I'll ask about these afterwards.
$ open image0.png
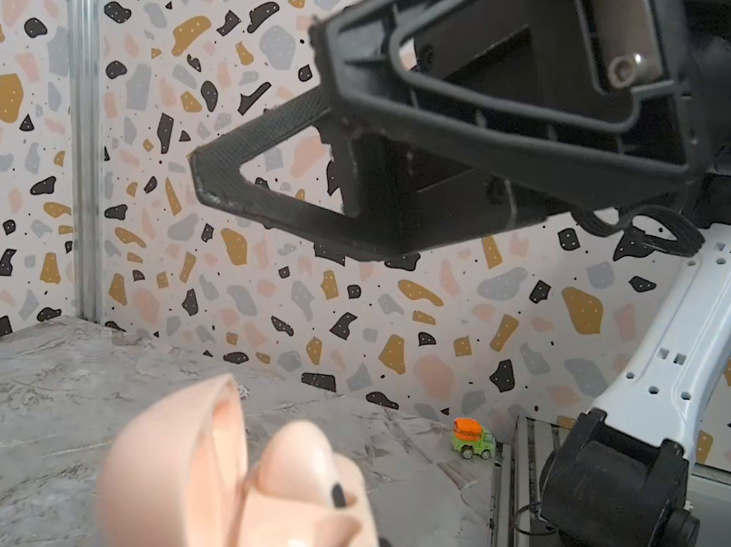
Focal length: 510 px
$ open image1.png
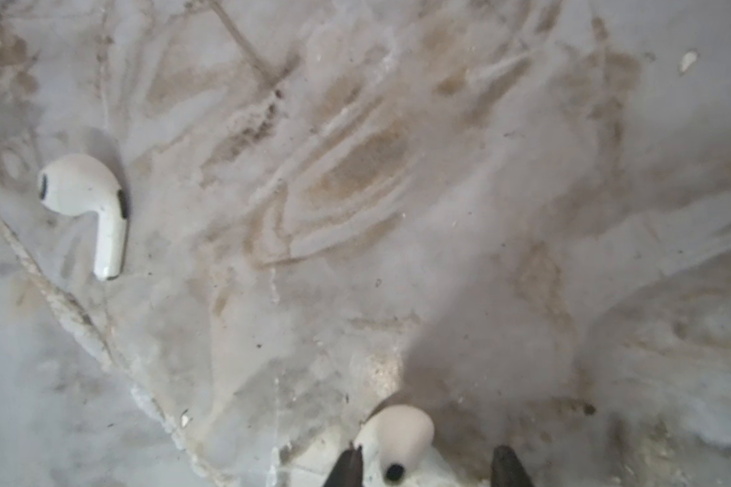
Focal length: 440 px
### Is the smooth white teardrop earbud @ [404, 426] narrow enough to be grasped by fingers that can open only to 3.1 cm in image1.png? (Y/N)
Y

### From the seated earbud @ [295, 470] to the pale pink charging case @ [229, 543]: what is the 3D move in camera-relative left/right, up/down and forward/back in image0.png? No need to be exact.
1 cm left, 1 cm down, 1 cm back

